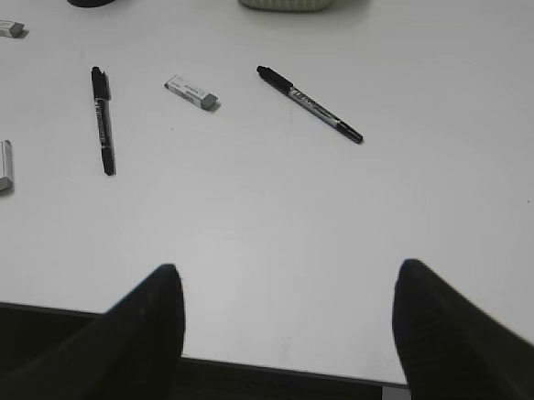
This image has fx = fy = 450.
Determine how far the end effector tips are from the dark pen seen at [98, 77]. Use inches. Use a full sentence.
From the fingertips, the distance to the dark pen seen at [98, 77] comes to 16.9 inches.
